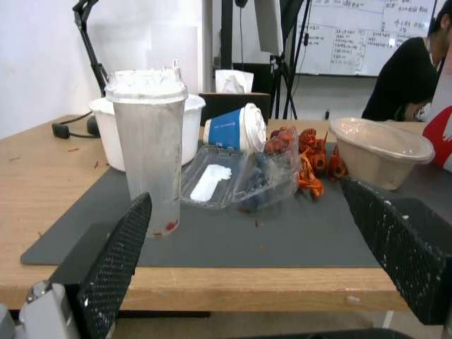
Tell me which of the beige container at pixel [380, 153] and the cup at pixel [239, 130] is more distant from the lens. The cup
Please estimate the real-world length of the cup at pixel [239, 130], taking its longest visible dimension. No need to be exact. 0.14 m
